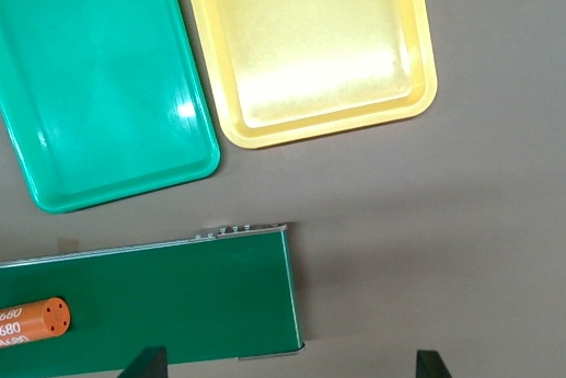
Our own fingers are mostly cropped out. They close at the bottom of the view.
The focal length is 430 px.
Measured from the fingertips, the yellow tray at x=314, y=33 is 44.7 centimetres away.
